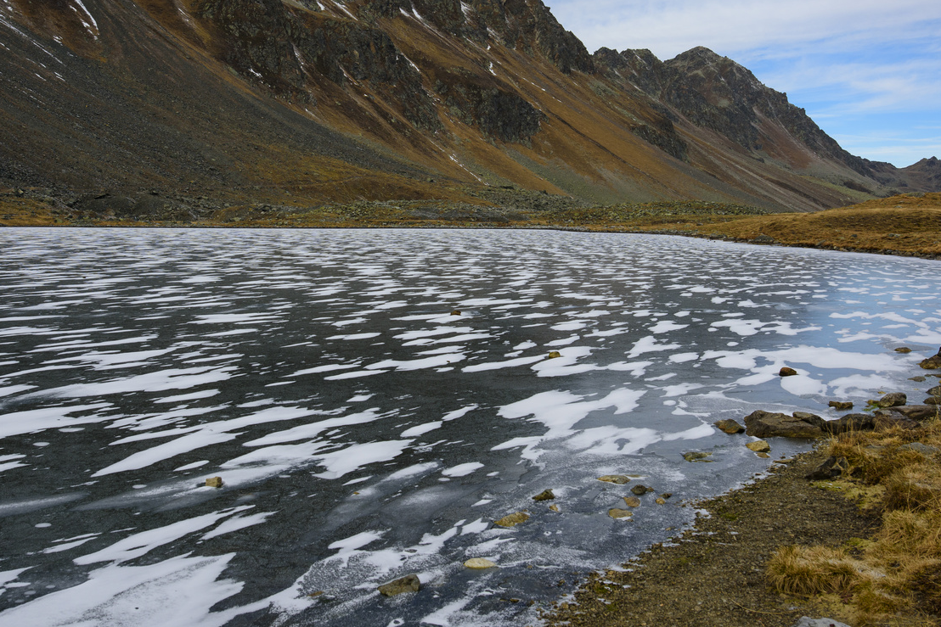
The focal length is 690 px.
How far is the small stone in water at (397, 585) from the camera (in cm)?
472.3
